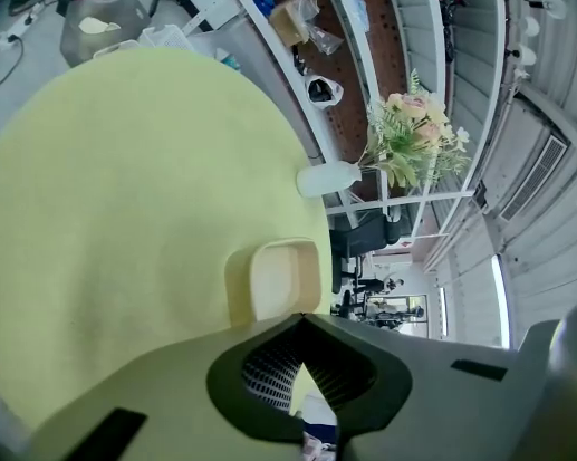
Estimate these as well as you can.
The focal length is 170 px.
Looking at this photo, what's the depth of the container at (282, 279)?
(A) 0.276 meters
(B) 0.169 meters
A

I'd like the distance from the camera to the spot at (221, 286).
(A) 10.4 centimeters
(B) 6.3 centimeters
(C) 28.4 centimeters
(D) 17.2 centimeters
D

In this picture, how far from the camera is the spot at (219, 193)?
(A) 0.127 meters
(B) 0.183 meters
B

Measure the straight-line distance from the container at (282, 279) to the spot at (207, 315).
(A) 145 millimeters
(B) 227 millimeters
A

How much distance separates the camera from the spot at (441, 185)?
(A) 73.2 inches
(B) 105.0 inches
A

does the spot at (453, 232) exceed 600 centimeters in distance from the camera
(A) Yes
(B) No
B

